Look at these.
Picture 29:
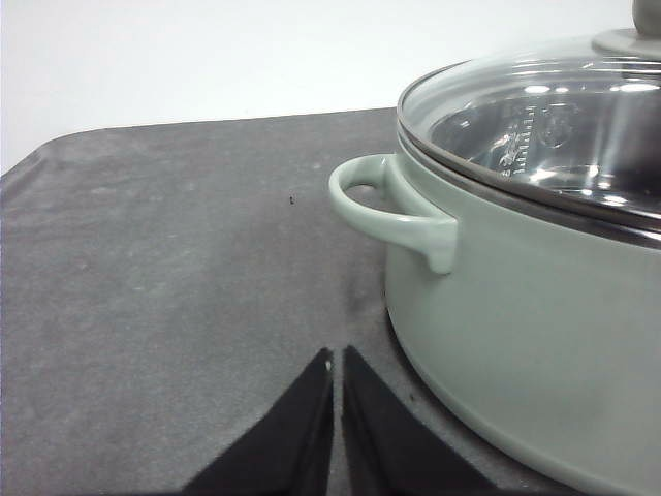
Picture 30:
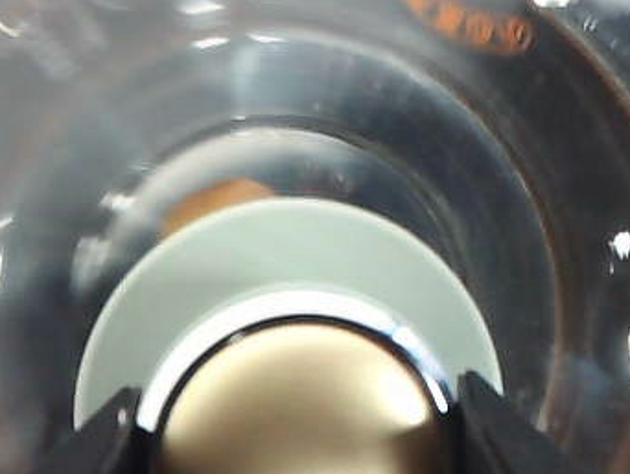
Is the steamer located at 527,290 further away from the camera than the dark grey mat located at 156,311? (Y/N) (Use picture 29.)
N

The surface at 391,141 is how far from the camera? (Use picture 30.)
28.2 cm or so.

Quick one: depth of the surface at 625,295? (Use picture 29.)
Roughly 14.2 cm.

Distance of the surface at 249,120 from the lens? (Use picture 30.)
About 28.0 cm.

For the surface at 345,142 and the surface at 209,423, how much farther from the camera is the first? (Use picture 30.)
Around 19.4 cm deeper.

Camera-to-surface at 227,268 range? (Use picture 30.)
It's 11.5 cm away.

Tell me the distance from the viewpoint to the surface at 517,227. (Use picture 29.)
15.7 cm from the camera.

